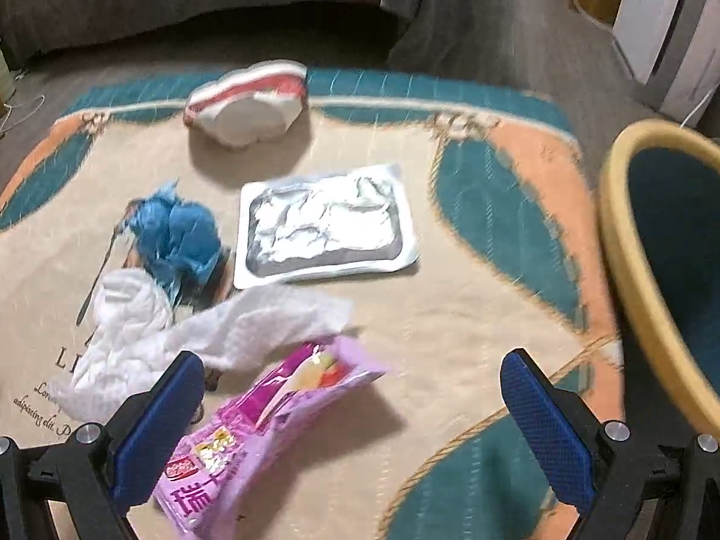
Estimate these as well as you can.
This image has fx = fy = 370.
The depth of the patterned rug at x=477, y=312 is 17 centimeters.
A straight line from the patterned rug at x=477, y=312 to the pink snack packet at x=249, y=450 would be 12 centimeters long.
The pink snack packet at x=249, y=450 is at a depth of 12 centimeters.
The silver foil pouch at x=324, y=234 lies at a distance from the crumpled blue wrapper at x=180, y=234 of about 7 centimeters.
Comparing how far the red-and-white crumpled bag at x=249, y=108 and the crumpled blue wrapper at x=180, y=234 are from the camera, the farther is the red-and-white crumpled bag.
